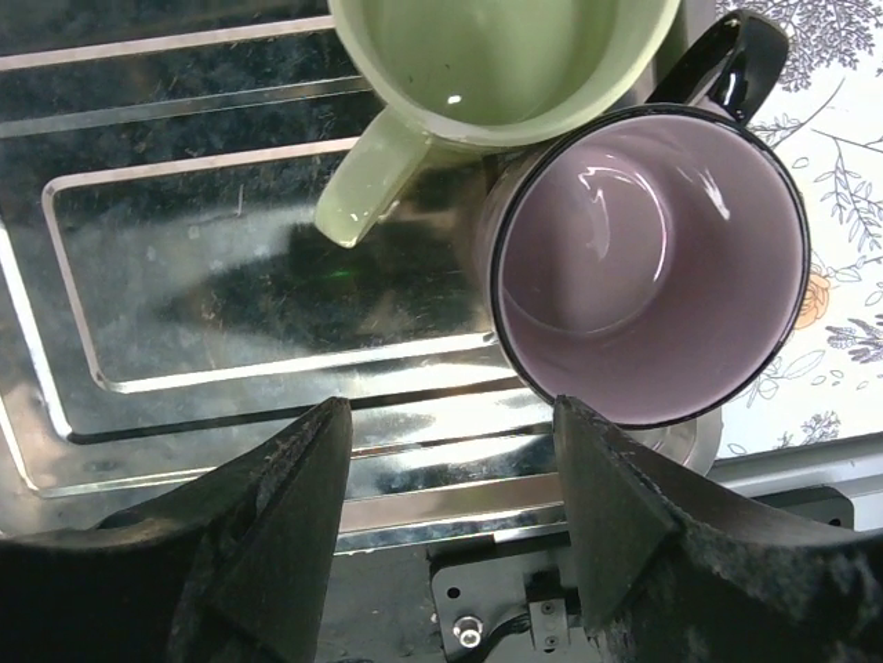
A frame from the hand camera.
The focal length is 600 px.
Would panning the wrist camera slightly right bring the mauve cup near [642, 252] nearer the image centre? Yes.
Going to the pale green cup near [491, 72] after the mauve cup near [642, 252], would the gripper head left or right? Left.
